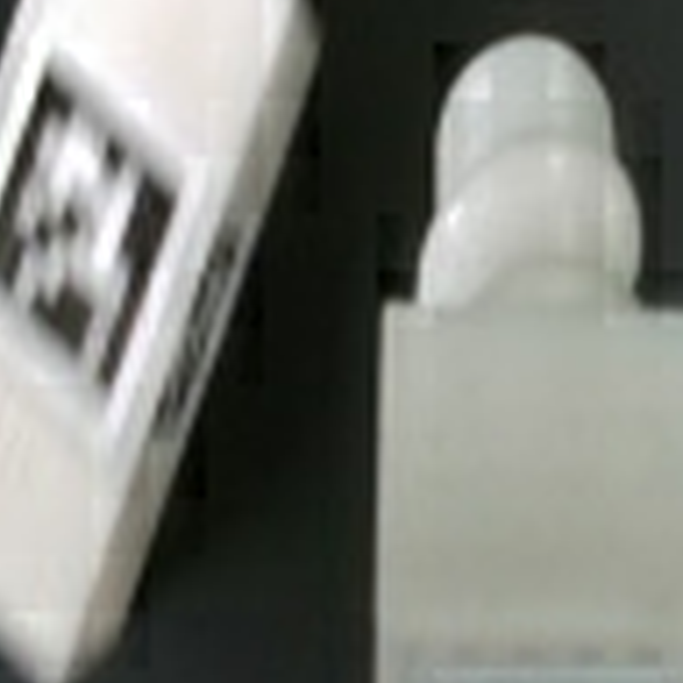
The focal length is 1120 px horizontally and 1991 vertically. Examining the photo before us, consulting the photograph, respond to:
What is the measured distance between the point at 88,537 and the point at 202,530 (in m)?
0.028

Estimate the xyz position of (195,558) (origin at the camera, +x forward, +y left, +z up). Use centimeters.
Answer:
(18.8, 2.3, -2.0)

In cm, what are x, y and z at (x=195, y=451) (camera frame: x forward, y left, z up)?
(18.9, 2.4, -1.0)

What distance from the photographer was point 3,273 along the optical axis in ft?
0.540

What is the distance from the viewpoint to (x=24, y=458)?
0.539 ft

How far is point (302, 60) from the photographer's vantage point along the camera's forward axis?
0.573 ft

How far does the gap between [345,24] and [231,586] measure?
55mm

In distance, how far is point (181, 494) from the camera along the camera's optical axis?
18.9 cm

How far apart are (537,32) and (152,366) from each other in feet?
0.226

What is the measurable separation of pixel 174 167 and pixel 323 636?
5.2 centimetres

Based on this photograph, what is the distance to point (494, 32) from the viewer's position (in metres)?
0.184

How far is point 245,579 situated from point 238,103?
0.159ft

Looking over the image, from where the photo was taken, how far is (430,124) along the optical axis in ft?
0.608

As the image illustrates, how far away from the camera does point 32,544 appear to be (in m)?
0.164

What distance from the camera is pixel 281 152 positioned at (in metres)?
0.183

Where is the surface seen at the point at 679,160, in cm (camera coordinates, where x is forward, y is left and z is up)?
(18.1, -5.6, 1.7)

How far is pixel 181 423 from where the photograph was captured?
0.183 metres
